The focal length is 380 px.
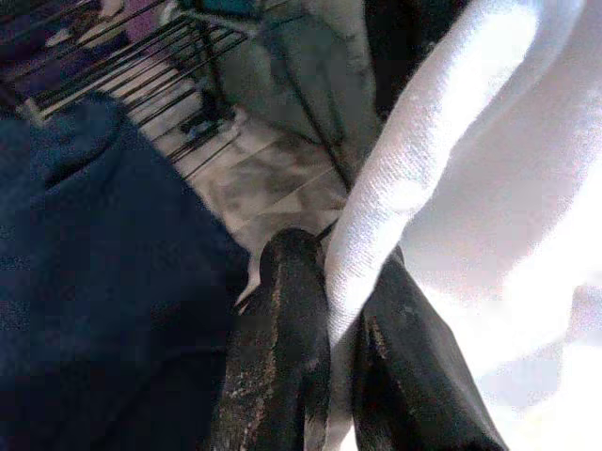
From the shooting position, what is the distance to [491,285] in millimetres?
110

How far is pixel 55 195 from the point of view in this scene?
0.821 feet

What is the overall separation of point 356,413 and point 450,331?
0.02 meters

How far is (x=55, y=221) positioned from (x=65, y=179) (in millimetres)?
34

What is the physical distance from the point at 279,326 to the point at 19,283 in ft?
0.74

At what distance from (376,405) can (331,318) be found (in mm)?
15

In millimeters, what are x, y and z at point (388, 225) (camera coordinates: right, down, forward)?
(14, 0, 63)

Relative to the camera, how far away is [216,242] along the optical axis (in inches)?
18.81

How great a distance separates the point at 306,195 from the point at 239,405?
110.6 cm

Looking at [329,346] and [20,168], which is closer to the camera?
[329,346]

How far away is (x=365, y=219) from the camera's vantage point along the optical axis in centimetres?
6.3

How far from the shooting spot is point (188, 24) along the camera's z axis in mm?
1062

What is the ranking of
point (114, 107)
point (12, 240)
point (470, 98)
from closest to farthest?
point (470, 98), point (12, 240), point (114, 107)

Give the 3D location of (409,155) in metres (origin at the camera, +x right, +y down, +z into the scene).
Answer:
(0.017, -0.011, 0.060)

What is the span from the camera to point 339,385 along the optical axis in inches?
2.74

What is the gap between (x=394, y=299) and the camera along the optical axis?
6.3 centimetres

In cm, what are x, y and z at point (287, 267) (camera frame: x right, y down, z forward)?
(-0.3, 0.7, 6.9)

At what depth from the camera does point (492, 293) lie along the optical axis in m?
0.11

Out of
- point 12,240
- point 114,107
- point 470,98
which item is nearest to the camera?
point 470,98

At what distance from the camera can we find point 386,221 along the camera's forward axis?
0.06 m

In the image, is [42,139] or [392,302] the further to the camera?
[42,139]

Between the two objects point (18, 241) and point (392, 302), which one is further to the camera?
point (18, 241)
